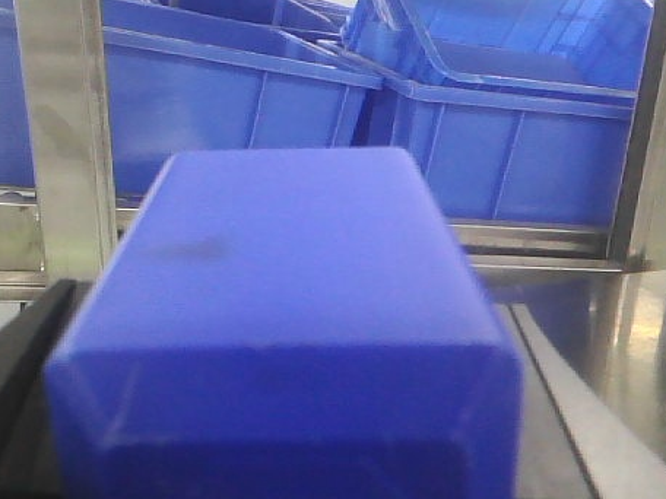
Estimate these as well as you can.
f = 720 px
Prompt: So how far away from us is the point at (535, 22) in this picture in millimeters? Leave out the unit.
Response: 1126

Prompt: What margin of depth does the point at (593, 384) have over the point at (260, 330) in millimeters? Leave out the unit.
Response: 566

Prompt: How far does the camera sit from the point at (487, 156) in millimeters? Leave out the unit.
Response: 830

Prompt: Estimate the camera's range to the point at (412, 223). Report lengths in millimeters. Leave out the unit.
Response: 91

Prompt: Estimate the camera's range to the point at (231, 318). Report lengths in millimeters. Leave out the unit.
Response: 72

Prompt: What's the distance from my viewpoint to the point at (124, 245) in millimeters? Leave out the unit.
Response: 88

